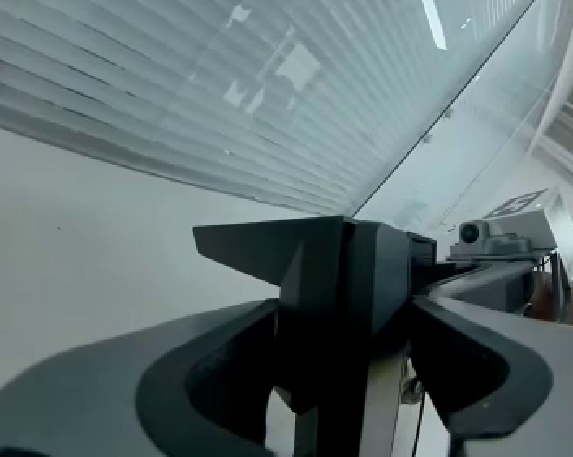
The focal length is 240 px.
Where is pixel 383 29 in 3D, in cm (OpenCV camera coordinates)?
(14.5, -32.1, 29.1)

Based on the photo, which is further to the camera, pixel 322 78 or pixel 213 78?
pixel 322 78

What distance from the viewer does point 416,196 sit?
0.87 meters

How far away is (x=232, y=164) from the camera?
0.39 meters

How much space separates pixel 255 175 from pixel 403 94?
1.155 feet

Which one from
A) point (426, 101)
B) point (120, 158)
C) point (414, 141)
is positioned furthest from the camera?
point (414, 141)

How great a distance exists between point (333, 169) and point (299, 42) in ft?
0.94

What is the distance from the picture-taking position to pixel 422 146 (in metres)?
0.60

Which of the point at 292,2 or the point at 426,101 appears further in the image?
the point at 426,101

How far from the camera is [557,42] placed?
0.53 metres

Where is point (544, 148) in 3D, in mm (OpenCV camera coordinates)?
(3358, -928, 1986)

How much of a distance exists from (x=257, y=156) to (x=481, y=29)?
616 mm

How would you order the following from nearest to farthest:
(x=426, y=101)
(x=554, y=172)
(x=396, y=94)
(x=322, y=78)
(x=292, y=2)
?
(x=292, y=2), (x=322, y=78), (x=396, y=94), (x=426, y=101), (x=554, y=172)

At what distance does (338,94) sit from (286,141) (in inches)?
4.80

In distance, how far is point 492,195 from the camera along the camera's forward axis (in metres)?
2.56

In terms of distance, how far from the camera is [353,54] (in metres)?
0.31

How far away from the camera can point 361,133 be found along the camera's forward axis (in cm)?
46.6

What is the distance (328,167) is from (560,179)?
3.78 m

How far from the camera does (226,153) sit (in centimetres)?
36.8

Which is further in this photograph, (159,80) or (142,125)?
(142,125)

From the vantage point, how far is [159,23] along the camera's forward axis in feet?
0.64

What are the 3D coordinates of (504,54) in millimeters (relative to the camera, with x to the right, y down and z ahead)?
(648, -521, 434)

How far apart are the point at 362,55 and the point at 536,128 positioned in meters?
2.72
